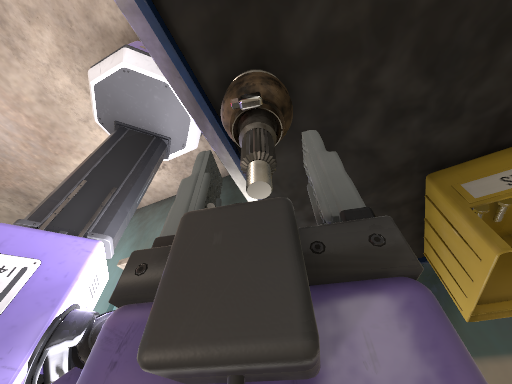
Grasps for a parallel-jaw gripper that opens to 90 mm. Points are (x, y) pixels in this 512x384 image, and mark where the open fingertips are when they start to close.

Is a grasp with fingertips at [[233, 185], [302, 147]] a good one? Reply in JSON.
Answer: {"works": true}

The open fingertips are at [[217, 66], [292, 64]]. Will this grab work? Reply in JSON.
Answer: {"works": false, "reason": "misses"}

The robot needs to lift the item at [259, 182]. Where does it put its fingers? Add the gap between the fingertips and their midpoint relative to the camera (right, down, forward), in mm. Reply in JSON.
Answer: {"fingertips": [[224, 152], [291, 149]], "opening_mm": 45, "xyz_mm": [1, -27, 143]}

